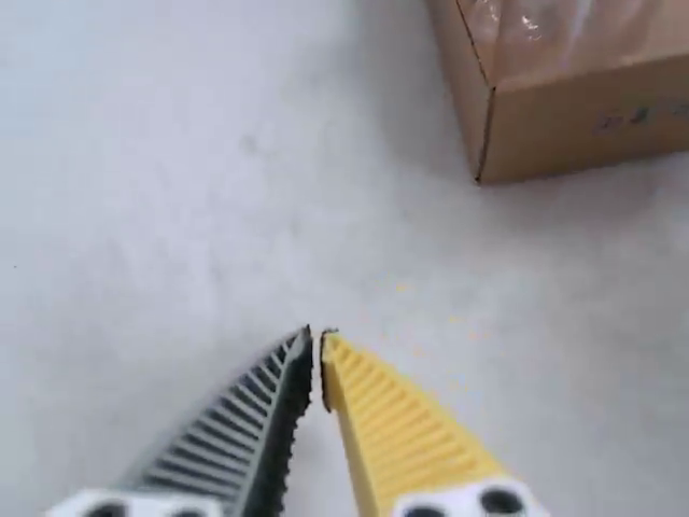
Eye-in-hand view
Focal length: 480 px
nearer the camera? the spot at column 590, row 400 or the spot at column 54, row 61 spot at column 590, row 400
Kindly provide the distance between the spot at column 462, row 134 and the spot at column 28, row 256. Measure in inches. 7.6
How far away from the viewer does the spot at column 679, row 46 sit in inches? 5.3
